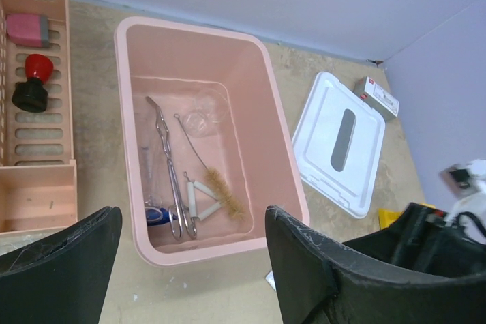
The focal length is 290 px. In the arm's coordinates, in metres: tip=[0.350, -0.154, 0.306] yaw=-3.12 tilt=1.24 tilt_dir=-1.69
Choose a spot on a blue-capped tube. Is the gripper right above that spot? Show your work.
Blue-capped tube: at (155, 215)
Spot straight below the gripper: (137, 243)
Offset right in the picture: about 0.038 m
Offset up in the picture: about 0.048 m
Picture right, in the arm's axes = (cos(yaw), sin(yaw)) = (cos(-3.12), sin(-3.12)) = (-1.000, -0.022)
Picture up, in the arm's axes = (-sin(yaw), cos(yaw)) = (0.022, -1.000)
Move = offset right * picture right + offset up * picture up = 0.038 * (-1.000, -0.022) + 0.048 * (0.022, -1.000) = (-0.037, -0.049) m
Target = tip + move = (0.350, -0.154) + (-0.037, -0.049) = (0.313, -0.203) m
Distance to move = sqrt((-0.037)^2 + (-0.049)^2) = 0.061 m
Lined up (within 0.02 m)? 0.061 >= 0.02, so no
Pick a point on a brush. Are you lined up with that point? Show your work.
Brush: at (223, 194)
Spot straight below the gripper: (137, 243)
Offset right in the picture: about 0.146 m
Offset up in the picture: about 0.092 m
Picture right, in the arm's axes = (cos(yaw), sin(yaw)) = (cos(-3.12), sin(-3.12)) = (-1.000, -0.022)
Picture up, in the arm's axes = (-sin(yaw), cos(yaw)) = (0.022, -1.000)
Move = offset right * picture right + offset up * picture up = 0.146 * (-1.000, -0.022) + 0.092 * (0.022, -1.000) = (-0.144, -0.095) m
Target = tip + move = (0.350, -0.154) + (-0.144, -0.095) = (0.206, -0.249) m
Distance to move = sqrt((-0.144)^2 + (-0.095)^2) = 0.173 m
Lined up (within 0.02 m)? 0.173 >= 0.02, so no
